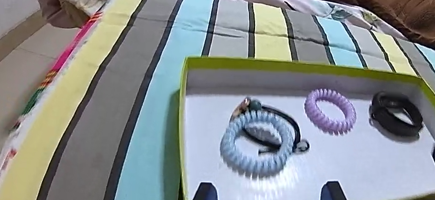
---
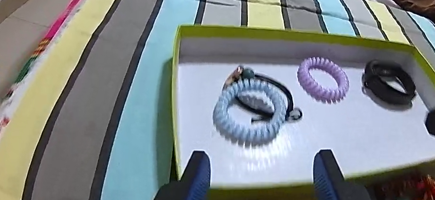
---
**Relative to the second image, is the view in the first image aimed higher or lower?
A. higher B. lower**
A. higher

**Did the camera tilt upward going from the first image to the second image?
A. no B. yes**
A. no

